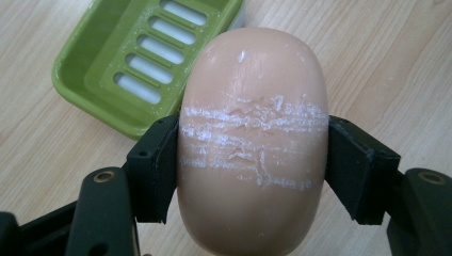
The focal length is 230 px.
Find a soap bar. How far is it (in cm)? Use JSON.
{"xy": [253, 139], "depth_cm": 7.6}
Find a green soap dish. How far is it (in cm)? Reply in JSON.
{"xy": [136, 40], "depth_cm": 18.1}
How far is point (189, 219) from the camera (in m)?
0.084
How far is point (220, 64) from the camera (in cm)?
8.4
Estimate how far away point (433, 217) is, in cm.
5.2
